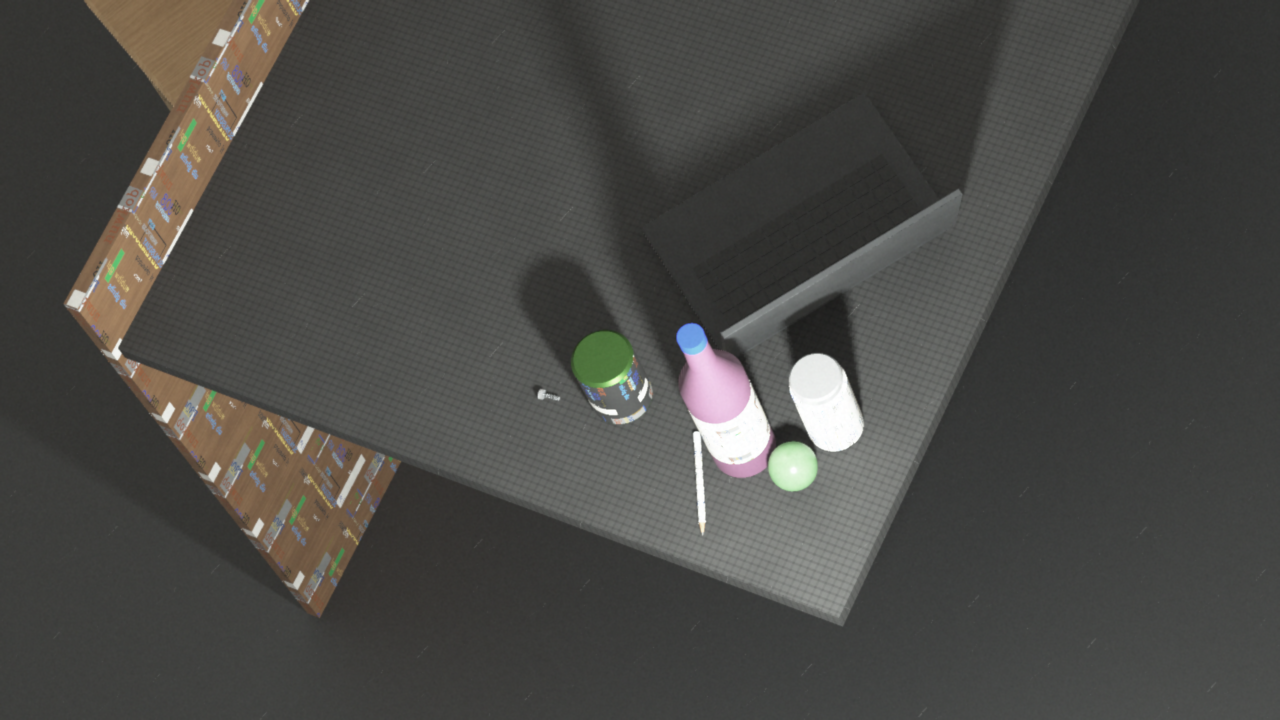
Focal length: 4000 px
Input: Find the depth of the can at (611, 376). I need it in centimetres. No need to be exact.
Output: Close to 459 centimetres.
Input: How much distance separates the camera from the jar at (825, 402)? I need it in centimetres. No need to be exact.
Output: About 449 centimetres.
Input: quick q: the bottle at (724, 406) farther from cam than the spot at pixel (580, 619)?
Output: no
Input: Tell me if the spot at pixel (8, 627) is farther away than the pencil at (699, 480).
Output: yes
